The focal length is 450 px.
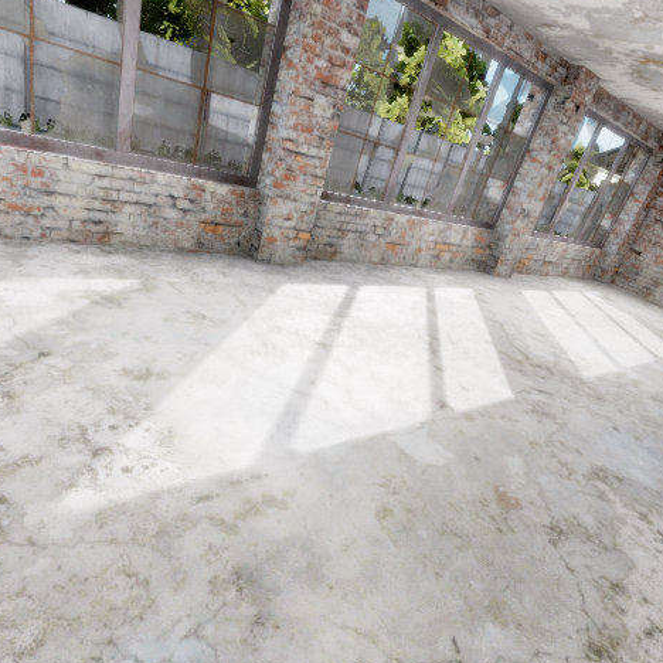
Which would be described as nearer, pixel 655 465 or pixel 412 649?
pixel 412 649

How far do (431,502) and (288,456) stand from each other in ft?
2.43

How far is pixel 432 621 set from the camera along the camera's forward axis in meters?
1.63

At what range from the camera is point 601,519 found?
96.0 inches

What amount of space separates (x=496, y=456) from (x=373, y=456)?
0.85m

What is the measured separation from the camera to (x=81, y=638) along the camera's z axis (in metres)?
1.31

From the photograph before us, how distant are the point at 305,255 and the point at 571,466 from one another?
3.45 metres

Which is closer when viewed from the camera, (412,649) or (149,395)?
(412,649)

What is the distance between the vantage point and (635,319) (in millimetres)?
7697

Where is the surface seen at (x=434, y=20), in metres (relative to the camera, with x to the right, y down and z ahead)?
(1.14, -3.44, 5.07)

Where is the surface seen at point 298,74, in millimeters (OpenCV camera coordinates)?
(-297, -2330, 4176)

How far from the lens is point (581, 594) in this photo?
1926mm

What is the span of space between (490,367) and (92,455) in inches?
125

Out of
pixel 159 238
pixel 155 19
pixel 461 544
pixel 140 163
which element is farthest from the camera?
pixel 155 19

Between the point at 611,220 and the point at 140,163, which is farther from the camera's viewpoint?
the point at 611,220

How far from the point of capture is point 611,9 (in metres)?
4.38

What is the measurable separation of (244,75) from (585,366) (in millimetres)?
18215

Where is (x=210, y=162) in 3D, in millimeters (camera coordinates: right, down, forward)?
(-4829, -6765, 18445)

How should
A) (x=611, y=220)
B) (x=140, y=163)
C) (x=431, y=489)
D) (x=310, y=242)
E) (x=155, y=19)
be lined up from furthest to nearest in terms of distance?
(x=155, y=19) → (x=611, y=220) → (x=310, y=242) → (x=140, y=163) → (x=431, y=489)

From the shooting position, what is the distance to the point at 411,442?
8.61 feet

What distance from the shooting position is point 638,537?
238 cm

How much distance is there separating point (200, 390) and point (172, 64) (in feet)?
59.3

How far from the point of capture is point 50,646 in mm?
1271
